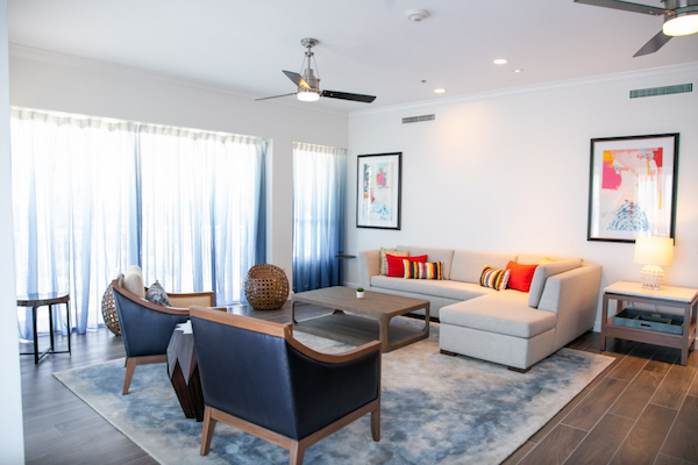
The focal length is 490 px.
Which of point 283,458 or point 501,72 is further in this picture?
point 501,72

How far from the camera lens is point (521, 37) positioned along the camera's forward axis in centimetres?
404

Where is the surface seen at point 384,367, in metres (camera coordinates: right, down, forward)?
(0.30, 1.13, 4.06)

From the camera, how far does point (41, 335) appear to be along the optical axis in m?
4.84

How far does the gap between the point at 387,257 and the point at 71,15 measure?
428cm

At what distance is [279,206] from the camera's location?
6727 mm

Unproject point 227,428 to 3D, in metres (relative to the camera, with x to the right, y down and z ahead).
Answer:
(-0.74, 1.20, 2.97)

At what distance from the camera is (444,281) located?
601cm

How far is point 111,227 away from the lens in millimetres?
5293

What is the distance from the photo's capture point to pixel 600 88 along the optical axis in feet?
17.3

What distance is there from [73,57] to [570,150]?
17.4ft

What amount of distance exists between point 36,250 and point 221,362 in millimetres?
3364

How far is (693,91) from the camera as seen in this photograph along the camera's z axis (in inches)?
186

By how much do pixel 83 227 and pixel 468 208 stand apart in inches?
179

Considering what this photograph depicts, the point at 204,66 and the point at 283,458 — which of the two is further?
the point at 204,66

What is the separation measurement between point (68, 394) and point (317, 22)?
330 centimetres

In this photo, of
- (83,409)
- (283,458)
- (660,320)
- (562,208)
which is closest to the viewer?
(283,458)

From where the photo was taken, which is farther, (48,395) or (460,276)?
(460,276)

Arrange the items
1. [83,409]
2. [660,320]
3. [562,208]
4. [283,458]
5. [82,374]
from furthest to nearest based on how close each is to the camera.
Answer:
[562,208] > [660,320] > [82,374] > [83,409] > [283,458]

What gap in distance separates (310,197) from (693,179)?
15.4ft

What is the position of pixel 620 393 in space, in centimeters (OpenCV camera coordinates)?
(200, 119, 358)

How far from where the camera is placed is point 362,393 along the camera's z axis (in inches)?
104

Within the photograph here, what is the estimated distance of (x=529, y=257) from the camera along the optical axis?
18.5 ft
